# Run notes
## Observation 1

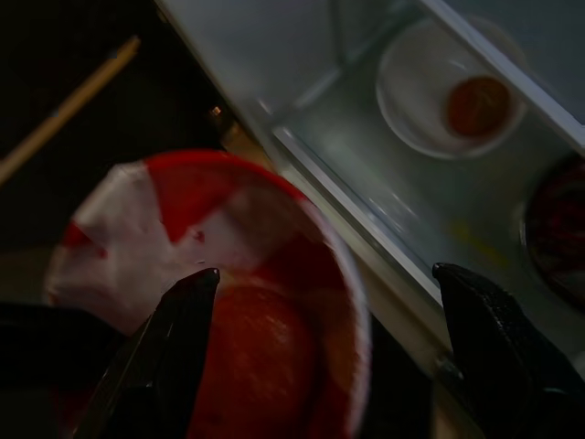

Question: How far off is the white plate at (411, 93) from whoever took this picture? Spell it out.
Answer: Three hundred seventy-eight millimetres.

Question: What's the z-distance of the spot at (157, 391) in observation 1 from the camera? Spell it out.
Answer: Sixty-nine millimetres.

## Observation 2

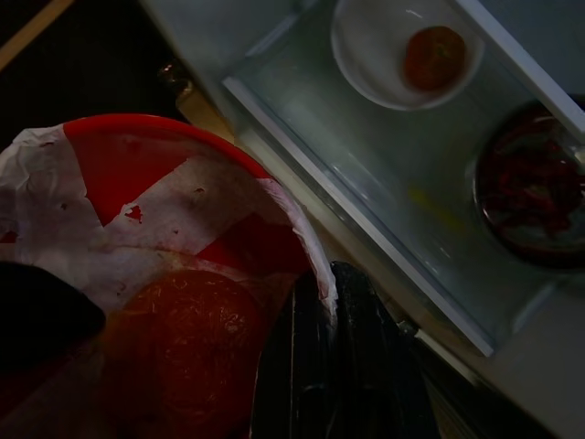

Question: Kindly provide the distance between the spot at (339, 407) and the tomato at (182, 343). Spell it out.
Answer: Eighty-one millimetres.

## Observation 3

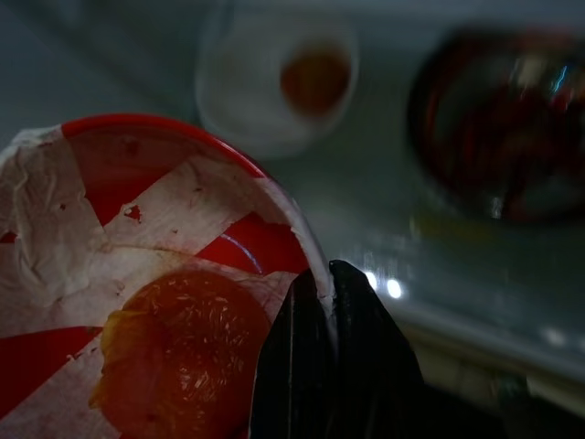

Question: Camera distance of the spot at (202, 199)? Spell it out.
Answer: One hundred thirty millimetres.

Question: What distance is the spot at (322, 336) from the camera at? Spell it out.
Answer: Seventy-five millimetres.

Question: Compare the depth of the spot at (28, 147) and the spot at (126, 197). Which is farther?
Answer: The spot at (126, 197).

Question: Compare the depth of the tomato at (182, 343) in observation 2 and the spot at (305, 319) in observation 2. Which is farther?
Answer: The tomato at (182, 343) in observation 2.

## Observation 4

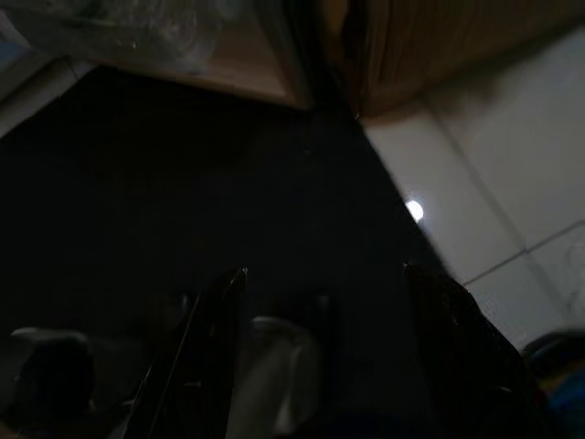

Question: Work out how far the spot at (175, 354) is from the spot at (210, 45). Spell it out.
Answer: Three hundred fifty-six millimetres.

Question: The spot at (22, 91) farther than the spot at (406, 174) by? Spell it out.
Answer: Two hundred twenty-seven millimetres.

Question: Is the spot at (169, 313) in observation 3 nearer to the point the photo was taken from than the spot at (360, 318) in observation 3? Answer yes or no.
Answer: No.

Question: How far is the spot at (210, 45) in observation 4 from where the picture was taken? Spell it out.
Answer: Three hundred sixty-three millimetres.

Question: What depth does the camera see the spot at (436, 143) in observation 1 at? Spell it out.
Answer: Three hundred sixty-eight millimetres.

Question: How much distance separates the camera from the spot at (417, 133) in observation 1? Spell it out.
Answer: Three hundred seventy-one millimetres.

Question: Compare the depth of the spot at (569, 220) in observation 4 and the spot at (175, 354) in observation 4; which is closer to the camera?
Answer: The spot at (175, 354) in observation 4.

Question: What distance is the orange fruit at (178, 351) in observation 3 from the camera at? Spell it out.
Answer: One hundred twenty-three millimetres.

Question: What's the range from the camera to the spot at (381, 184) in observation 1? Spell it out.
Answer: Three hundred ninety-eight millimetres.

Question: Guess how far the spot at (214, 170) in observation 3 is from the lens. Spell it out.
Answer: One hundred nineteen millimetres.

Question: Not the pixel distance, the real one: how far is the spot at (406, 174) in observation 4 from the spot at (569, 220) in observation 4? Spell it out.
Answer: Two hundred sixty-four millimetres.

